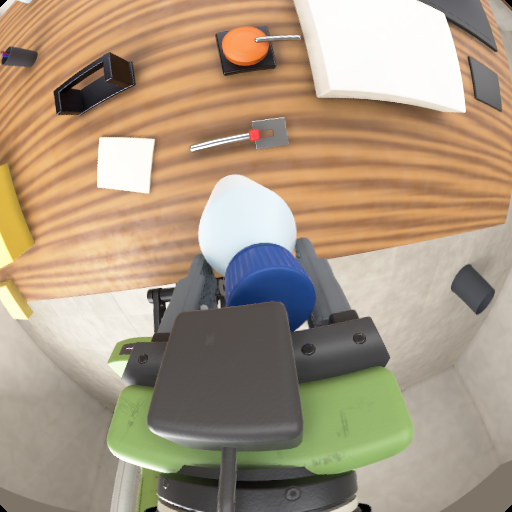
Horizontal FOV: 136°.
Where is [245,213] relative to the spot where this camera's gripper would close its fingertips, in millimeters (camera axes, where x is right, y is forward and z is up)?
(-3, -51, 26)

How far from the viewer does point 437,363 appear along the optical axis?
9.127ft

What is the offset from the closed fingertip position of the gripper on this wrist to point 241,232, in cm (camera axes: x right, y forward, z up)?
(-0.5, -5.9, 1.5)

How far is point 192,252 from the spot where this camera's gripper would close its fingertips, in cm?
41.4

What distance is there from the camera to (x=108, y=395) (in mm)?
2911

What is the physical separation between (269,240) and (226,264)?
0.023 m

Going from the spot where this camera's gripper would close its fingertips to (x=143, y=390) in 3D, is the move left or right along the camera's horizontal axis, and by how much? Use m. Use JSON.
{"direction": "left", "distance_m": 0.036}

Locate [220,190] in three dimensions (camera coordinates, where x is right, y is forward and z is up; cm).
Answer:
(-2.5, 14.8, 4.7)

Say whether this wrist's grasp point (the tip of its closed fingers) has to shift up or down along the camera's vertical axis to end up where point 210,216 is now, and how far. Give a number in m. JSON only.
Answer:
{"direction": "up", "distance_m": 0.027}

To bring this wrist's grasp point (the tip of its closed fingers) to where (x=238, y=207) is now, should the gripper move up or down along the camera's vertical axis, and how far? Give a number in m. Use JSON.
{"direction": "up", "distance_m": 0.030}

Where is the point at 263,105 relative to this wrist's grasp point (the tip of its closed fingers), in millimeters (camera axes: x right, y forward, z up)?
(17, 213, 316)

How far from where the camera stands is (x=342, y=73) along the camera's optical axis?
264 millimetres

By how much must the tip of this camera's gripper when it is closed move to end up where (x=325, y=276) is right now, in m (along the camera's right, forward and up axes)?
(0.038, -0.051, -0.006)

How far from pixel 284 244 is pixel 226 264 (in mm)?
29

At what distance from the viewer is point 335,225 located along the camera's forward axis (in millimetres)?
514

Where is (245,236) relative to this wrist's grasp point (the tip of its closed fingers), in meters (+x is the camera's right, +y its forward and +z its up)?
(-0.003, -0.061, 0.013)

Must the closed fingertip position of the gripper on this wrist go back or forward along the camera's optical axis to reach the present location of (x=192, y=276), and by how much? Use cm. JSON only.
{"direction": "back", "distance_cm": 3.0}

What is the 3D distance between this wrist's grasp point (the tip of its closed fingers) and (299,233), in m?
0.385

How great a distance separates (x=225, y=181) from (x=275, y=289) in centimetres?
16.2

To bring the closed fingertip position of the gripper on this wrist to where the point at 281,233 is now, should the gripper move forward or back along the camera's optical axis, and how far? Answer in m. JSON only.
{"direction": "back", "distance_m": 0.053}
